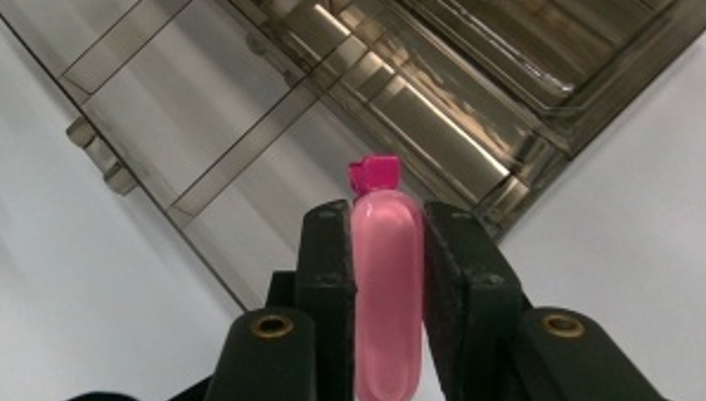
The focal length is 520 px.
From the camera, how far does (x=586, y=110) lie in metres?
0.11

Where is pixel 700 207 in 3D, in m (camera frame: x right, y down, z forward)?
(0.136, 0.003, 0.202)

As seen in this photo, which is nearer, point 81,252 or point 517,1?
point 81,252

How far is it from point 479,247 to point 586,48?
18.9 centimetres

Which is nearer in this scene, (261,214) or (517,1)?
(261,214)

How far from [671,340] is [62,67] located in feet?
0.97

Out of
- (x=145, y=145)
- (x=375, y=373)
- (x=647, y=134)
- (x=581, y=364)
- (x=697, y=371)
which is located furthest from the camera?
(x=145, y=145)

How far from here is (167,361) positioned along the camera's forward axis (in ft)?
0.67

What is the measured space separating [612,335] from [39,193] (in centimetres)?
25.1

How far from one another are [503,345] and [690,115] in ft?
0.62

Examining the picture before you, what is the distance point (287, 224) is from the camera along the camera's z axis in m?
0.22

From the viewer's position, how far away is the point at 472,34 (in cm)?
11.7

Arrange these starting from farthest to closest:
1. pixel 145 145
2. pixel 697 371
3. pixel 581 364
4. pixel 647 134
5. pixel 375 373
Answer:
pixel 145 145
pixel 647 134
pixel 697 371
pixel 375 373
pixel 581 364

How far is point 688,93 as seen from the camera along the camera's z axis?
21.7 centimetres

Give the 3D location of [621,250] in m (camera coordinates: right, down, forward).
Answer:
(0.104, 0.019, 0.200)

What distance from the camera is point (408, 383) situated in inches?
3.82

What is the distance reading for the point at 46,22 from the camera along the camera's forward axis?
0.869 ft

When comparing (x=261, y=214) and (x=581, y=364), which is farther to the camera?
(x=261, y=214)

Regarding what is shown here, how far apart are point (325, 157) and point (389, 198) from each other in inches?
5.13

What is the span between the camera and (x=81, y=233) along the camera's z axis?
0.23m

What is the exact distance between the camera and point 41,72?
0.25 m

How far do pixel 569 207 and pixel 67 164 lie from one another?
0.729 ft

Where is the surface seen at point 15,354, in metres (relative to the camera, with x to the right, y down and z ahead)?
(-0.143, 0.065, 0.212)
